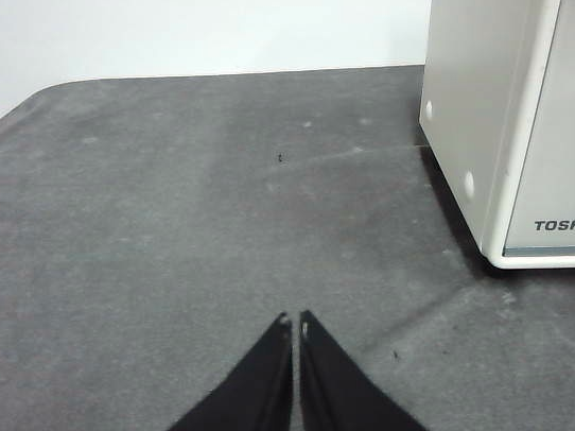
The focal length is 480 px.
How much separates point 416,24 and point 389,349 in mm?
556

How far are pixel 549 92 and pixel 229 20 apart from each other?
1.767ft

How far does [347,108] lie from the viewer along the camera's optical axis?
1.878 ft

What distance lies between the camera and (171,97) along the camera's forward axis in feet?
2.12

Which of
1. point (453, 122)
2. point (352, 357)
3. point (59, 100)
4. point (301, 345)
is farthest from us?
point (59, 100)

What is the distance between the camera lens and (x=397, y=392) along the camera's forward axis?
243mm

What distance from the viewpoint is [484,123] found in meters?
0.28

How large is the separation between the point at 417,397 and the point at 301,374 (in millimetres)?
161

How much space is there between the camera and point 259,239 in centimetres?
36.0

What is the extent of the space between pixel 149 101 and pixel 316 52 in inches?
9.79

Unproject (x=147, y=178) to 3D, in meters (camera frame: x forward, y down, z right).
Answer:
(0.453, -0.034, -0.130)

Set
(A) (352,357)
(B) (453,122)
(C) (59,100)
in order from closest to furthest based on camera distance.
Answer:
(A) (352,357)
(B) (453,122)
(C) (59,100)

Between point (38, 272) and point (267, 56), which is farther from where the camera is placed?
point (267, 56)

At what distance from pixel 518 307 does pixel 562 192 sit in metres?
0.07

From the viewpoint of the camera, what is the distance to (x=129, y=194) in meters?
0.43

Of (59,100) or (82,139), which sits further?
(59,100)

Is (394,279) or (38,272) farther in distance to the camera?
(38,272)

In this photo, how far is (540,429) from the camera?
22.1 centimetres

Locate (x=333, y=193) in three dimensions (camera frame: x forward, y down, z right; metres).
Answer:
(0.410, -0.019, 0.039)

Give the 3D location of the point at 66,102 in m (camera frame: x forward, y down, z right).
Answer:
(0.654, -0.152, -0.296)

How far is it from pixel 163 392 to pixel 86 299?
9.9 centimetres

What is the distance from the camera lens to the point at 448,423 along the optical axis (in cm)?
22.7

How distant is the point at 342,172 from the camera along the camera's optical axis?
1.451 ft
